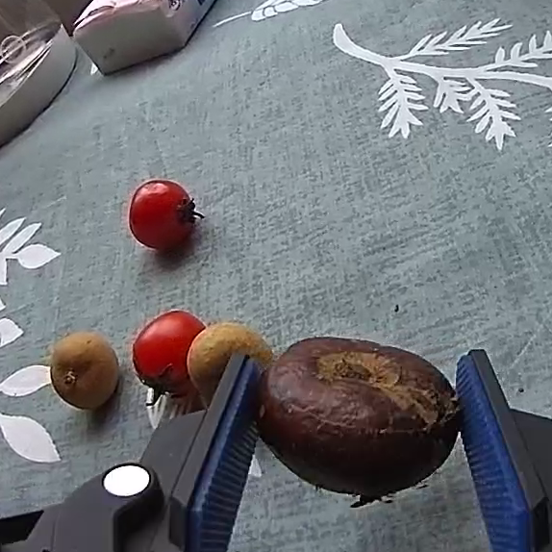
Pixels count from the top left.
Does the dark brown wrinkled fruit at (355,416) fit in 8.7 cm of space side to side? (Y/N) Y
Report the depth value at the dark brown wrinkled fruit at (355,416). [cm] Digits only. 10.1
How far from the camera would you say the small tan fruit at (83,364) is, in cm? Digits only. 19.0
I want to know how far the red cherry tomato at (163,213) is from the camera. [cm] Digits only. 23.5
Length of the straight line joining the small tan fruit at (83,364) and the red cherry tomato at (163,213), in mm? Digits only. 72
